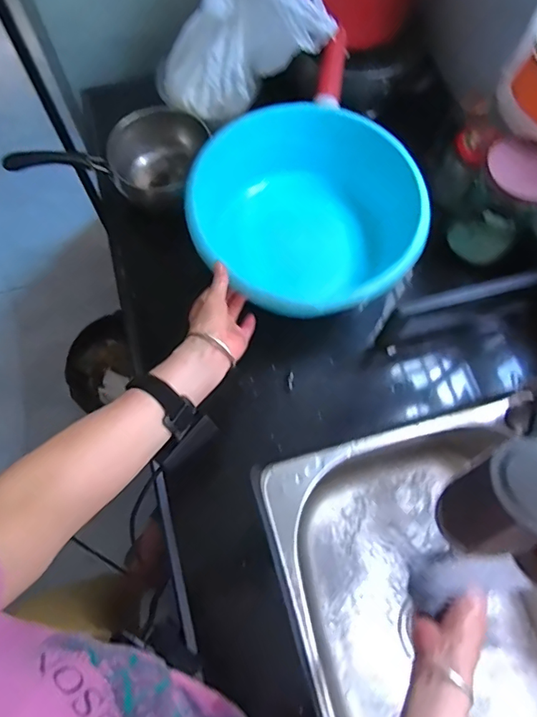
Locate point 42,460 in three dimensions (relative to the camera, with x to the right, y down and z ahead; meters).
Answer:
(-0.183, 0.082, 0.395)

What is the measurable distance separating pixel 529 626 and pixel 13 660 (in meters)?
0.760

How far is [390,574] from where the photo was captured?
0.802 metres

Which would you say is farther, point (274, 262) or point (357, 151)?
point (274, 262)

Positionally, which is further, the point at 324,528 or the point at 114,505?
the point at 324,528

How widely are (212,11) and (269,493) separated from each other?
0.715 metres

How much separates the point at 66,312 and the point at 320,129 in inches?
38.48

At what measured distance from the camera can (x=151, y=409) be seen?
0.459 meters

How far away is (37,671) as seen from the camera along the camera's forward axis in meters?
0.268

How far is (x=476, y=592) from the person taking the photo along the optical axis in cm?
54.9

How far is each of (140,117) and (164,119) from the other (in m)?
0.039

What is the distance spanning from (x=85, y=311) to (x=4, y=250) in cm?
55.8

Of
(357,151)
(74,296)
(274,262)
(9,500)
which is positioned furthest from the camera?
(74,296)

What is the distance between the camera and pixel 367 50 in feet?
2.303

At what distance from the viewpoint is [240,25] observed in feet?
2.162

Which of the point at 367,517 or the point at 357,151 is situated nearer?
the point at 357,151

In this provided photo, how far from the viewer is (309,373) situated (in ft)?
2.278

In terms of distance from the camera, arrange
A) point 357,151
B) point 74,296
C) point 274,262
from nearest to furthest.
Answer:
point 357,151 < point 274,262 < point 74,296

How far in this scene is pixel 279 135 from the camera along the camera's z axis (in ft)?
2.304

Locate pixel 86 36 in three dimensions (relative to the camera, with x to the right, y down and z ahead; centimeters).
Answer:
(-33.3, -58.9, 84.9)

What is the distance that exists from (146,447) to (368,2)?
0.680 m

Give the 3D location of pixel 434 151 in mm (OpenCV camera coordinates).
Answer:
(253, -316, 744)

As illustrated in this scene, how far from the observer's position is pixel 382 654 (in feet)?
2.538
